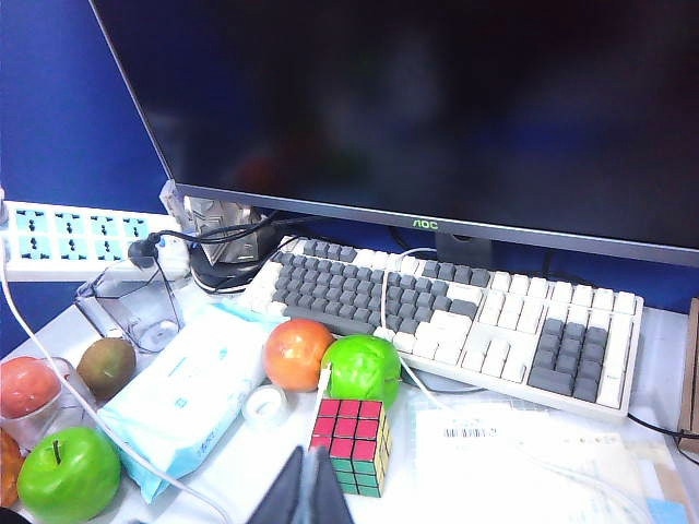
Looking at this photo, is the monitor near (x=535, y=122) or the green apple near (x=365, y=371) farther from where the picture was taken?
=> the green apple
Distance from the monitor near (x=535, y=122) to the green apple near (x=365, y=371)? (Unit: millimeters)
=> 256 millimeters
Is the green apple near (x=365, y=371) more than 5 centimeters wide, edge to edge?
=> yes
